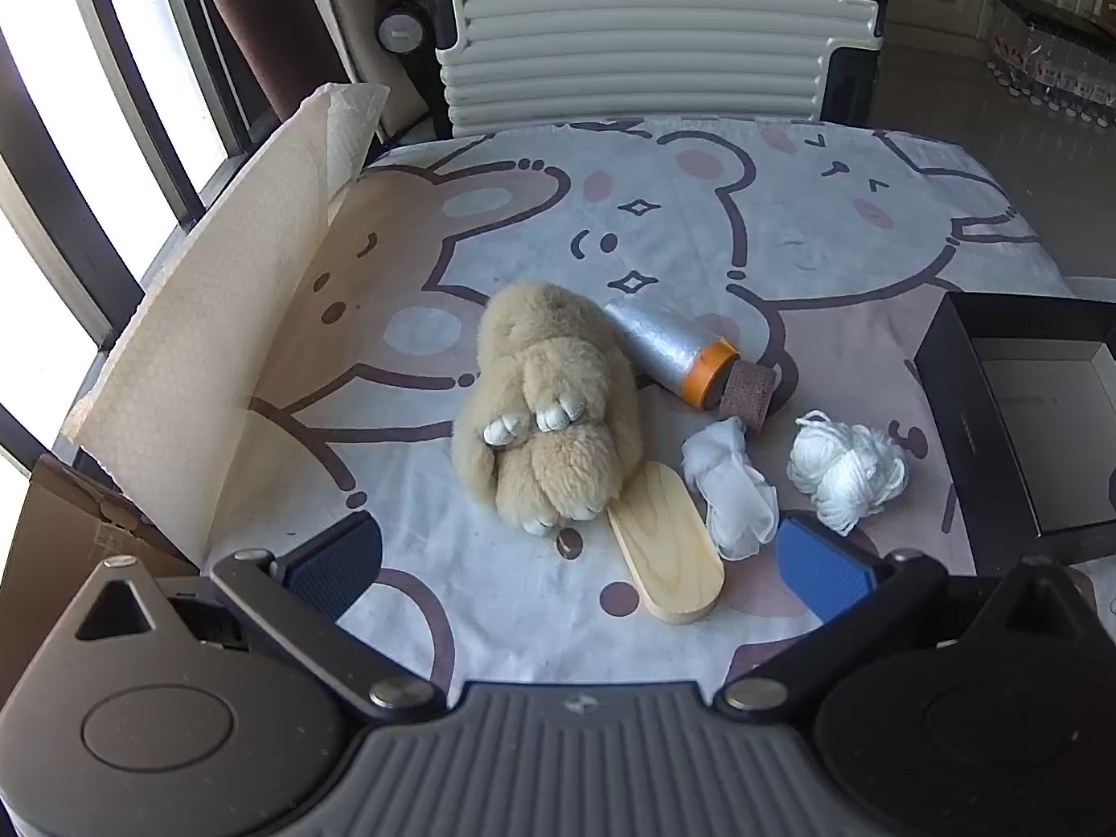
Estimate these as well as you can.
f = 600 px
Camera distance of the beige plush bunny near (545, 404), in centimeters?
around 31.5 cm

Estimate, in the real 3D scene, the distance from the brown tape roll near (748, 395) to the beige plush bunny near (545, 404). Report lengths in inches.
around 4.7 in

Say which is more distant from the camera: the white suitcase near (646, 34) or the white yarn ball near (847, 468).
the white suitcase

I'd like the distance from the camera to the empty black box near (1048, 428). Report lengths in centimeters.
around 34.4 cm

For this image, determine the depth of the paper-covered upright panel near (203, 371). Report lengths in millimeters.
around 345 mm

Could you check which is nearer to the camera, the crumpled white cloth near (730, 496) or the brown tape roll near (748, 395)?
the crumpled white cloth

